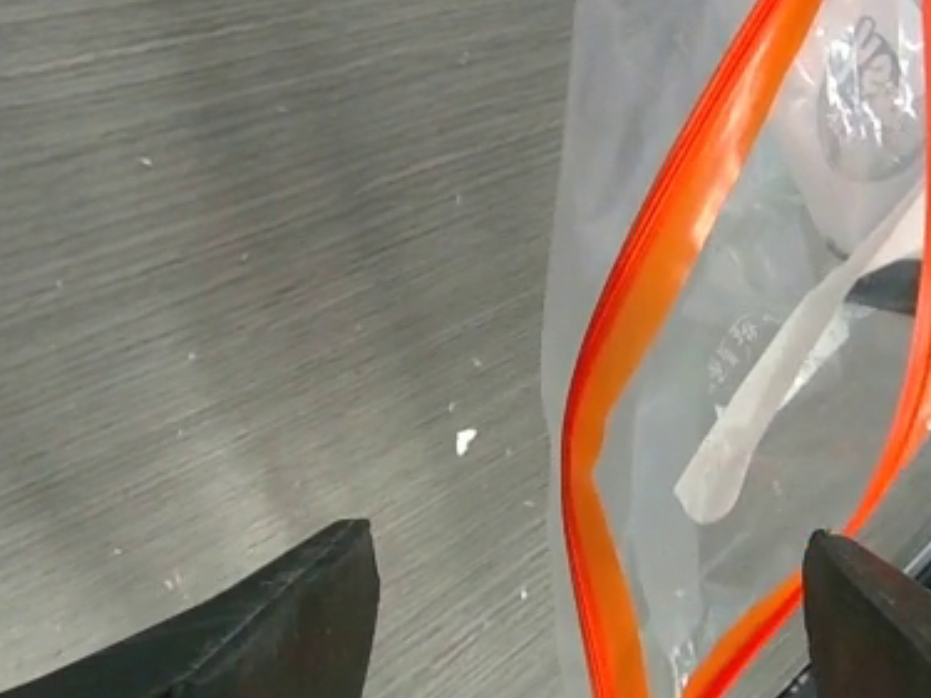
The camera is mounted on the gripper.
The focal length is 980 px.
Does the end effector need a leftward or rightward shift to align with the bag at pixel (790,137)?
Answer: I'm going with right.
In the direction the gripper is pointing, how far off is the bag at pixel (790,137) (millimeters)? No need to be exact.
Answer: The bag at pixel (790,137): 68 millimetres.
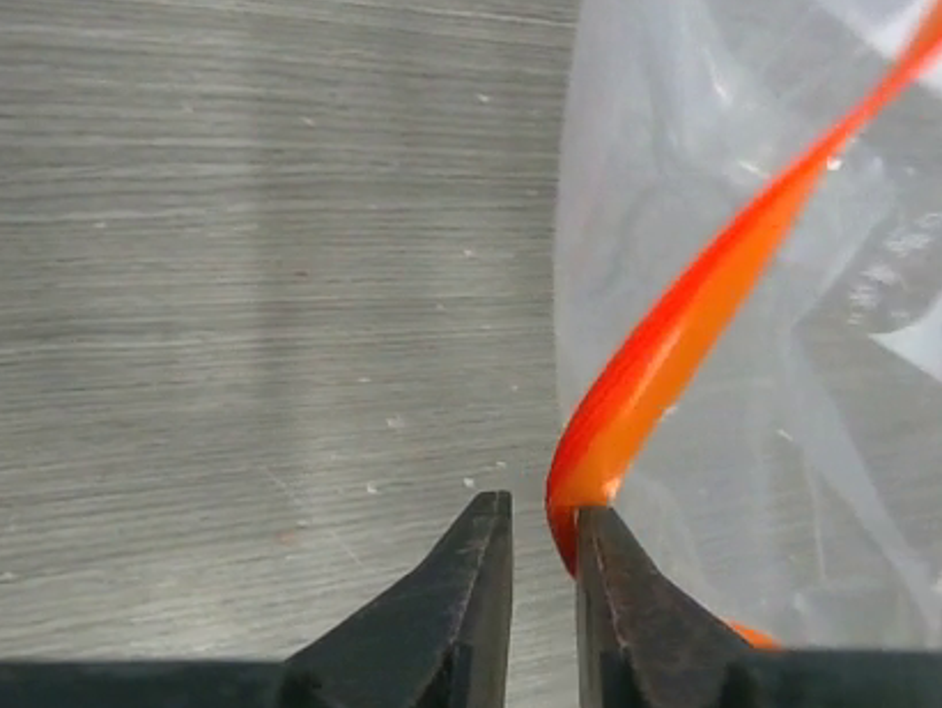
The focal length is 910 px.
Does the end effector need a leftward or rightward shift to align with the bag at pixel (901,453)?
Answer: I'm going with right.
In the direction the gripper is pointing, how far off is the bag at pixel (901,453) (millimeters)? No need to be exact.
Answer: The bag at pixel (901,453): 165 millimetres.
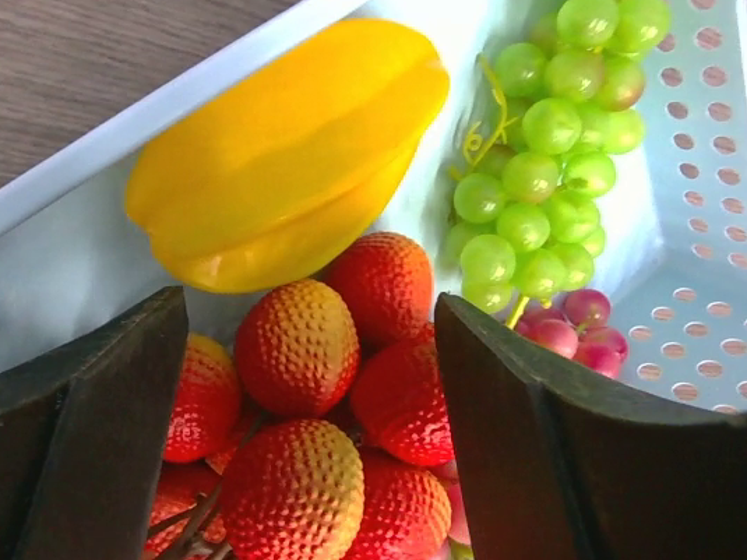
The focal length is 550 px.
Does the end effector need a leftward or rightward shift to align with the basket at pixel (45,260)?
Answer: I'm going with left.
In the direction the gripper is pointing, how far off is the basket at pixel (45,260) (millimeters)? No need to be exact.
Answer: The basket at pixel (45,260): 16 millimetres.
